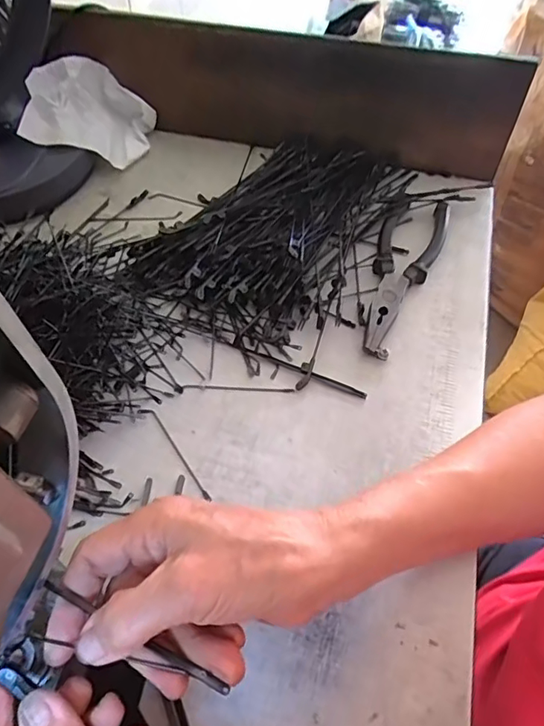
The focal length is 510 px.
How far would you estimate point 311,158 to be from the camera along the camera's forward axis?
517 millimetres

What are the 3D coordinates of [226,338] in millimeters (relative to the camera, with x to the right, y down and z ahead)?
(-36, -19, 404)

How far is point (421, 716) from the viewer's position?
0.880 ft

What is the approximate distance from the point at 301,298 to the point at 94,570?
26.0 cm

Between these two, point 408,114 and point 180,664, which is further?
point 408,114

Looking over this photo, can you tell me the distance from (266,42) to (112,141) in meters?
0.175

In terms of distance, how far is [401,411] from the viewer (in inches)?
14.65

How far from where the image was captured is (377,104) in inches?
19.37

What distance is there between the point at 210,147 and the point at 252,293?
0.718ft

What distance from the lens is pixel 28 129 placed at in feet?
1.581

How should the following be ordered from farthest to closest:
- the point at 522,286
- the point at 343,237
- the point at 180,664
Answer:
the point at 522,286 → the point at 343,237 → the point at 180,664

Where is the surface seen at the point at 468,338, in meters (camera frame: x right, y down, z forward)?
(0.155, -0.019, 0.408)

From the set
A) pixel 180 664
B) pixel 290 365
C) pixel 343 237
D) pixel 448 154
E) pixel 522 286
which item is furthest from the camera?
pixel 522 286

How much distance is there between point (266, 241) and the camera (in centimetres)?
43.3

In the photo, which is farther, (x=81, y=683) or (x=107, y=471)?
(x=107, y=471)

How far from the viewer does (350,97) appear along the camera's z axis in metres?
0.494

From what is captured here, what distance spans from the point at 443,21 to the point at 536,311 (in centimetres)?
96.5

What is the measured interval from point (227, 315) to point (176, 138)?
0.861 feet

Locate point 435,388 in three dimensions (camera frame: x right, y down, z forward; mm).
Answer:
(122, 19, 383)

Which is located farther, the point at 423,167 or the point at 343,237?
the point at 423,167

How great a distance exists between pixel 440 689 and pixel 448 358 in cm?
22.0

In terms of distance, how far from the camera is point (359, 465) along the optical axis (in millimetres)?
347

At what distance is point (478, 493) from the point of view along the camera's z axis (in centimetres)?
26.4
